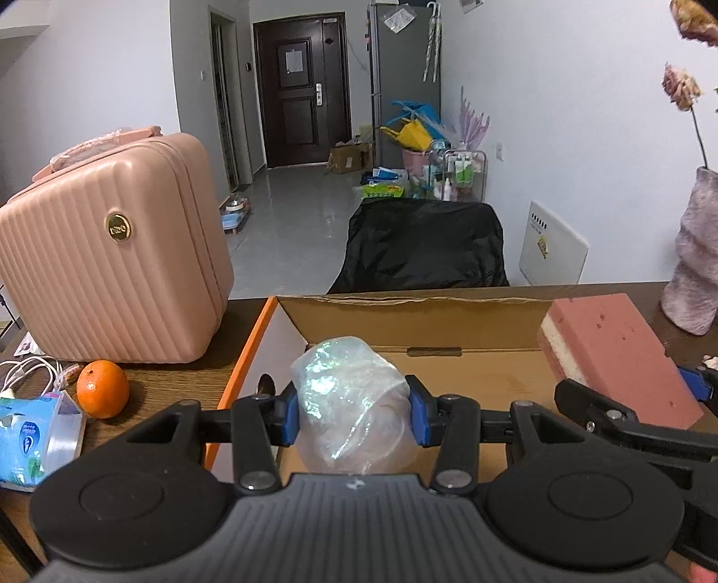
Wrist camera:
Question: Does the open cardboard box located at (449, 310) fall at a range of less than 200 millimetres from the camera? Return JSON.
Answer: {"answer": false}

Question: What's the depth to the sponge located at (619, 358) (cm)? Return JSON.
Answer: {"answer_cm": 12.8}

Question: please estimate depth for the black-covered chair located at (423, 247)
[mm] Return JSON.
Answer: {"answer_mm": 1056}

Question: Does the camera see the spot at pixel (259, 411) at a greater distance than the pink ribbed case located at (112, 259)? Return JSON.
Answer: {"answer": false}

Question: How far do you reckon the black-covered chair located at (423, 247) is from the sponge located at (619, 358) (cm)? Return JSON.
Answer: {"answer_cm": 95.3}

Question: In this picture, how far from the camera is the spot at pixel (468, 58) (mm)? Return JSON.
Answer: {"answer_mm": 1602}

